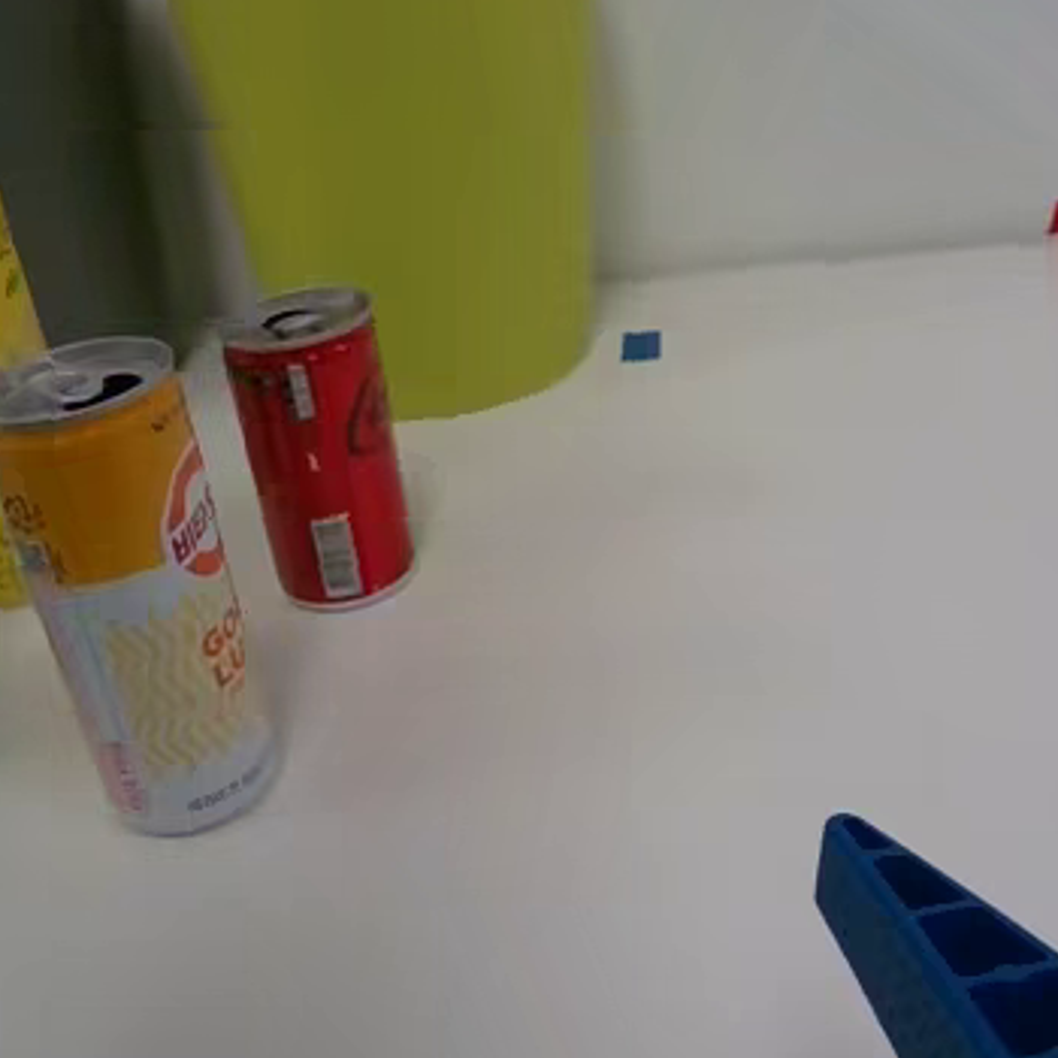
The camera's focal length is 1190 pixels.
How far back from the lens is the orange can, in centimeters?
=> 29.9 centimeters
Longest side of the orange can — how long, in centimeters?
=> 14.0 centimeters
Looking at the picture, what's the actual width of the orange can, in centimeters?
=> 5.0 centimeters
